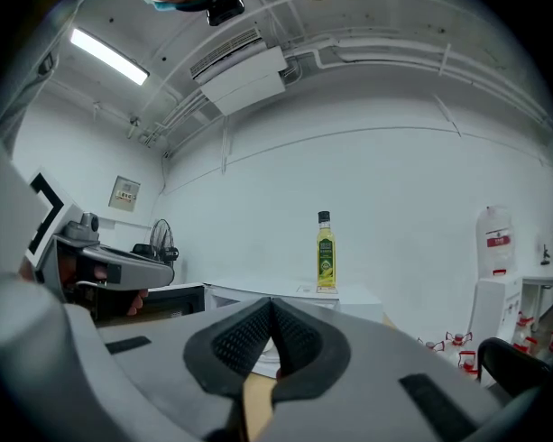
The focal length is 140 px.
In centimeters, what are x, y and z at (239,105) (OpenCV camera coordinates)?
(-45.6, -145.8, 140.9)

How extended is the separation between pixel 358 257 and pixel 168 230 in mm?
1661

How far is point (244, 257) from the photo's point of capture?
1138 millimetres

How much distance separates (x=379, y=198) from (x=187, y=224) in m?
2.044

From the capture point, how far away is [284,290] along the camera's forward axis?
0.303 meters

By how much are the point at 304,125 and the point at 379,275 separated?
1472 millimetres

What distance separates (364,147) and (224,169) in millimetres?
1451

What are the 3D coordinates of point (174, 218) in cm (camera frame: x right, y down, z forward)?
(-152.8, -4.9, 176.0)

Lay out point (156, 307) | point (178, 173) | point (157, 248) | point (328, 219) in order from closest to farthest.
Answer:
1. point (156, 307)
2. point (328, 219)
3. point (157, 248)
4. point (178, 173)

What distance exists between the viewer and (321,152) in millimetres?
1084

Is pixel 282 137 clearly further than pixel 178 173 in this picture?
No

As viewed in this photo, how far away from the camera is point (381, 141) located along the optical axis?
90.0 centimetres

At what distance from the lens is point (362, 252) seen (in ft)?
2.617

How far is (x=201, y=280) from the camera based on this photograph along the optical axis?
129.6 centimetres

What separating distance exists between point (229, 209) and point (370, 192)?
4.057ft

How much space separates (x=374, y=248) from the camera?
77.0 centimetres

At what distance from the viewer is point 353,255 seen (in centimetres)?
81.4

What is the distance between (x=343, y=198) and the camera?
92.6cm

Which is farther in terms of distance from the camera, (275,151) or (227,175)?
(227,175)

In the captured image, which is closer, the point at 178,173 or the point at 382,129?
the point at 382,129

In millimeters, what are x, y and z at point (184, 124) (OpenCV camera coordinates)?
(-1528, -1636, 1767)

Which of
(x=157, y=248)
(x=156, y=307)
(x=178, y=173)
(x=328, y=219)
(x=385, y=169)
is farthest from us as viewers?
(x=178, y=173)

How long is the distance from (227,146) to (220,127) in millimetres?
560
